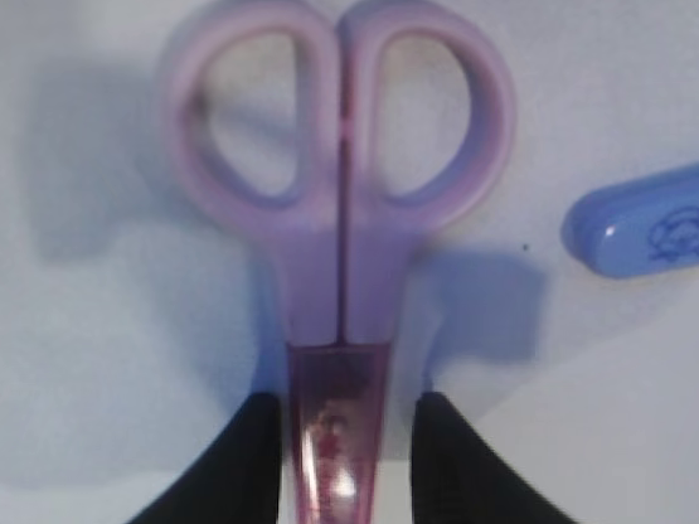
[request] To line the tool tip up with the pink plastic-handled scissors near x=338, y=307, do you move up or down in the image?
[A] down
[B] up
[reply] B
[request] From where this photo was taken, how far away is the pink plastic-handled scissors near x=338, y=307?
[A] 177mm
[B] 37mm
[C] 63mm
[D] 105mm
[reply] D
